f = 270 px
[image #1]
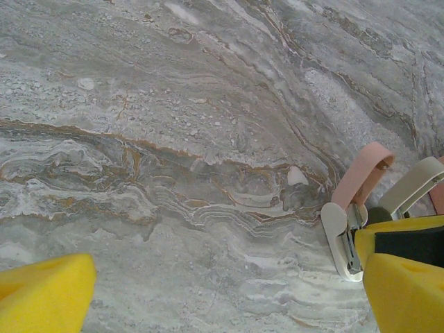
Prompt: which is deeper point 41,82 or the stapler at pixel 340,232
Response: the stapler at pixel 340,232

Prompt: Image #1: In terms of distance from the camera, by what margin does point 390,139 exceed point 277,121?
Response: 0.059m

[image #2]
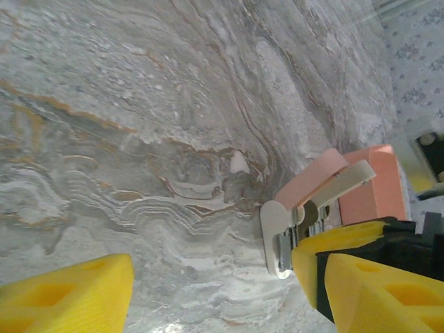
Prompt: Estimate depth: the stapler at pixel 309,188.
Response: 0.190m

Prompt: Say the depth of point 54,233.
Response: 0.118m

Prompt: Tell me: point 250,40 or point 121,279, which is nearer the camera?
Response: point 121,279

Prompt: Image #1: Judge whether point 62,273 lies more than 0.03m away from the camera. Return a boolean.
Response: true

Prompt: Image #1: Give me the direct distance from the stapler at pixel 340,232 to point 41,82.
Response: 0.242m

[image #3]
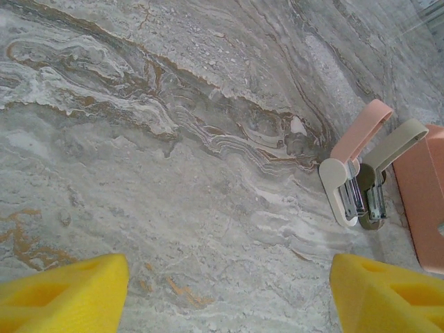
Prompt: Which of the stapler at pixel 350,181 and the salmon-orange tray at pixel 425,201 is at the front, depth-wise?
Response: the stapler

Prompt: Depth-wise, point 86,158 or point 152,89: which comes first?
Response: point 86,158

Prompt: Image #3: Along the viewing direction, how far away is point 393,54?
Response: 0.456m

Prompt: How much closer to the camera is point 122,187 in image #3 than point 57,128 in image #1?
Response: 0.030m

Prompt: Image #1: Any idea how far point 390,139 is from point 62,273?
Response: 0.335m

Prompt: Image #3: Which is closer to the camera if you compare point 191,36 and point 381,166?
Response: point 191,36

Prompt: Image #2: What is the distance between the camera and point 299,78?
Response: 0.303m

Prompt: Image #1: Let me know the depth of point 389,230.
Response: 0.180m

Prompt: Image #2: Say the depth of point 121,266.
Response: 0.084m

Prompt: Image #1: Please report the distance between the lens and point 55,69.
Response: 0.185m

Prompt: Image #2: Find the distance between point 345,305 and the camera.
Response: 0.078m

